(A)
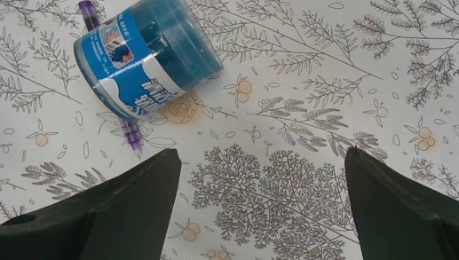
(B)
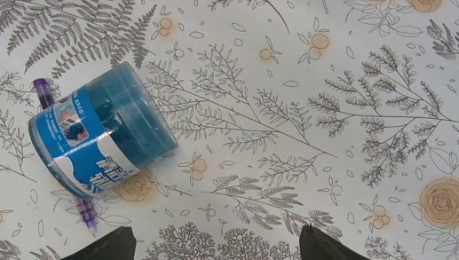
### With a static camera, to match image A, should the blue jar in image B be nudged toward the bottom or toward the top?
toward the top

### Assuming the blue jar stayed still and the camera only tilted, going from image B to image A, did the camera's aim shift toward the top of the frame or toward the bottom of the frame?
toward the bottom of the frame

